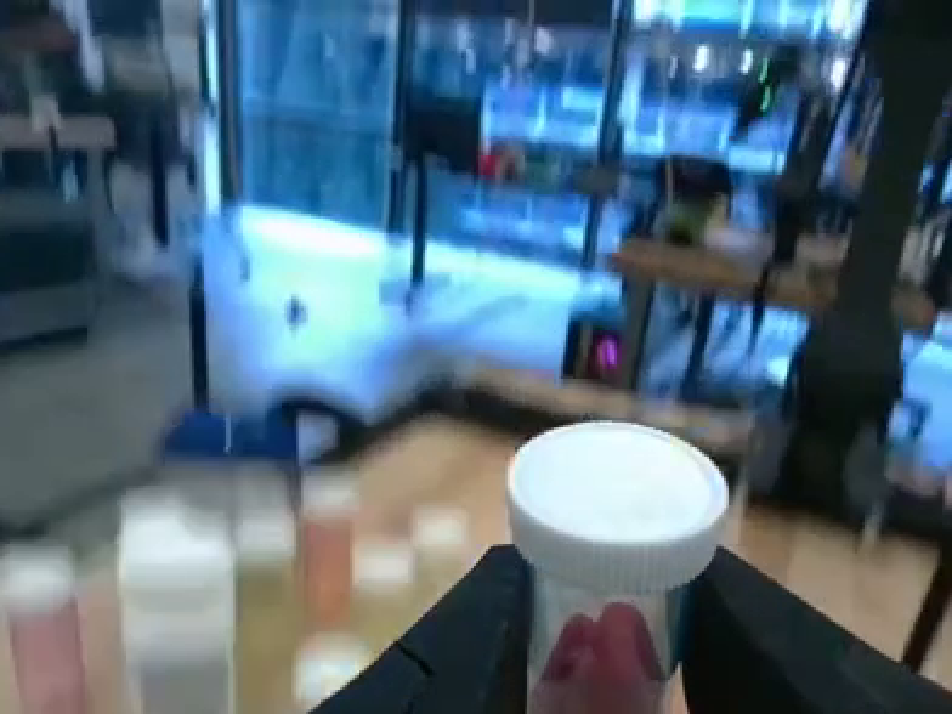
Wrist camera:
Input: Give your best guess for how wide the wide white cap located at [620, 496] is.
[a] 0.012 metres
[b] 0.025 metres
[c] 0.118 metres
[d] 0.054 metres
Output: [b]
